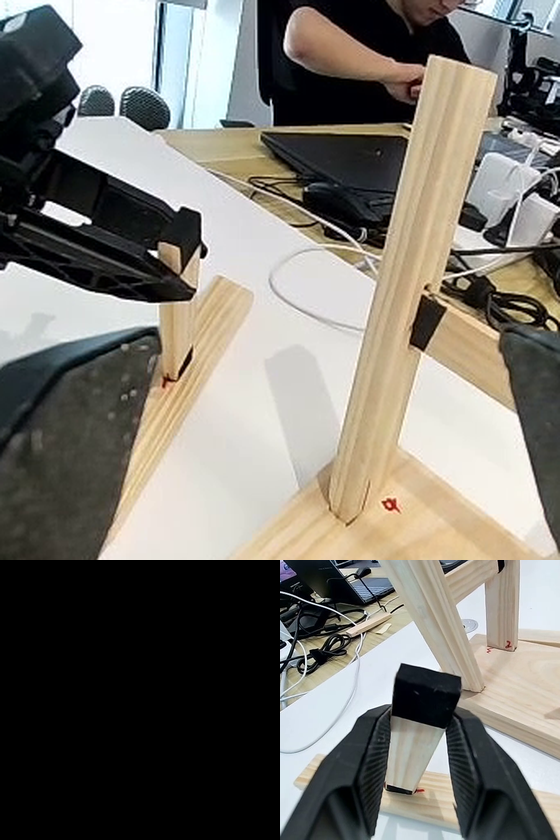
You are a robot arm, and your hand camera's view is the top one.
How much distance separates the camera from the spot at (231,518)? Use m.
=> 0.259 meters
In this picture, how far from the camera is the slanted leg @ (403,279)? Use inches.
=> 8.2 inches
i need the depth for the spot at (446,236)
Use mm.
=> 210 millimeters
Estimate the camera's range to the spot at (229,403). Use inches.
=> 12.8 inches
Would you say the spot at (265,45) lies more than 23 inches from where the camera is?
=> yep
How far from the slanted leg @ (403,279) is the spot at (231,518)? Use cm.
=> 15.6 centimeters
